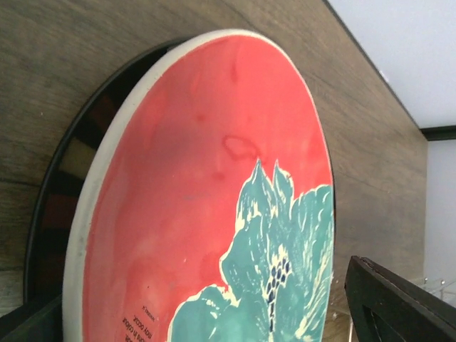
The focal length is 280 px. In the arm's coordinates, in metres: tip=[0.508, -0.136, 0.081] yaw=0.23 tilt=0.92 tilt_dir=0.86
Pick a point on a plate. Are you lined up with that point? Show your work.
Plate: at (201, 240)
Going straight down, the gripper lands at: (174, 258)
Error right in the image ~ 0.017 m
Error up in the image ~ 0.004 m
Image right, in the arm's axes = (cos(yaw), sin(yaw)) = (cos(0.23), sin(0.23)) = (0.974, 0.228)
Image up, in the arm's axes = (-sin(yaw), cos(yaw)) = (-0.228, 0.974)
Move = error right * image right + error up * image up = 0.017 * (0.974, 0.228) + 0.004 * (-0.228, 0.974) = (0.016, 0.008) m
New position = tip + move = (0.508, -0.136) + (0.016, 0.008) = (0.524, -0.128) m
Length of the move = sqrt(0.016**2 + 0.008**2) = 0.018 m
Lined up (within 0.02 m)? 0.018 < 0.02, so yes
